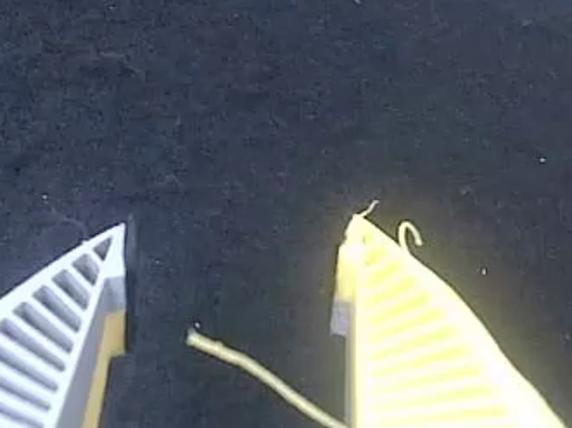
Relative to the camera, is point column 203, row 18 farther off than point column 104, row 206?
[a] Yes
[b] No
[a]
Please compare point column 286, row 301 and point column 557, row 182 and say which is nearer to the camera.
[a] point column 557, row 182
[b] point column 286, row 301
[b]
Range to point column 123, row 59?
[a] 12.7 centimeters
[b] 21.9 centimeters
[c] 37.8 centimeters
[b]
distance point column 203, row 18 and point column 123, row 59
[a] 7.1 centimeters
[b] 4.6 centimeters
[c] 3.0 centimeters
[c]
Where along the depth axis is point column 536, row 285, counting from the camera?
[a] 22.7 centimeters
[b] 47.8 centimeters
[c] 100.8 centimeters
[a]
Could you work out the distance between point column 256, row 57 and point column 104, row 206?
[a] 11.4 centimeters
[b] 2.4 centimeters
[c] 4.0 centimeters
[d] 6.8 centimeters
[d]
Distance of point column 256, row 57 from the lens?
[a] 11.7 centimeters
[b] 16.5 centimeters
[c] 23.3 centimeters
[c]
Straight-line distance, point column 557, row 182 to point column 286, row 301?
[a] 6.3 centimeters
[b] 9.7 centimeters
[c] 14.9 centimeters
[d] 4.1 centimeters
[b]
